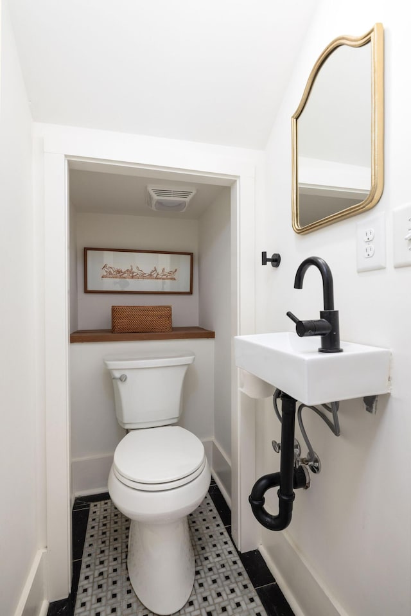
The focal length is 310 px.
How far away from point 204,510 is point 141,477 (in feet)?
2.45

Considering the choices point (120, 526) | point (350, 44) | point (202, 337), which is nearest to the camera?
point (350, 44)

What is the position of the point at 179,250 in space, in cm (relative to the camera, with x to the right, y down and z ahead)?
(-20, -43, 233)

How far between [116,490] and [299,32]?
5.78 ft

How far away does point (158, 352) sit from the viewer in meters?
1.83

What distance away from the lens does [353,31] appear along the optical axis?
0.86m

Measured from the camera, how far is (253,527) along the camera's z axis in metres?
1.41

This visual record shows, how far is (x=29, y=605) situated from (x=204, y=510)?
34.6 inches

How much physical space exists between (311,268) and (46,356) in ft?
3.37

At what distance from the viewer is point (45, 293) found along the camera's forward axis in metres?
1.18

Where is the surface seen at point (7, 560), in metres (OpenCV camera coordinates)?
(-0.56, 0.71, 0.87)

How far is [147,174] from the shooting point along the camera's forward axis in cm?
133

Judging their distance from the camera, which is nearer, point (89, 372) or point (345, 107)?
point (345, 107)

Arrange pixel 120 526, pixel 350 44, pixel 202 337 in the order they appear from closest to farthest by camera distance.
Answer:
pixel 350 44
pixel 120 526
pixel 202 337

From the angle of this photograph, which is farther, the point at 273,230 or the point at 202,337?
the point at 202,337

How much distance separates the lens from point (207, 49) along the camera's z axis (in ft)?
3.56

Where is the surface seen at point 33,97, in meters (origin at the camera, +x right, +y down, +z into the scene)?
(-0.61, -0.75, 1.11)

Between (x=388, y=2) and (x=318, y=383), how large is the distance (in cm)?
92

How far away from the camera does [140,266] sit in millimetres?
2207

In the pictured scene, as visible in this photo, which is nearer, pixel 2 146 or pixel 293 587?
pixel 2 146

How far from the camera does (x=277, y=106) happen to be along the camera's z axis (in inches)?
49.2

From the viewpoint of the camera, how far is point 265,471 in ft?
4.51

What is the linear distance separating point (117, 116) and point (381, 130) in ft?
3.07
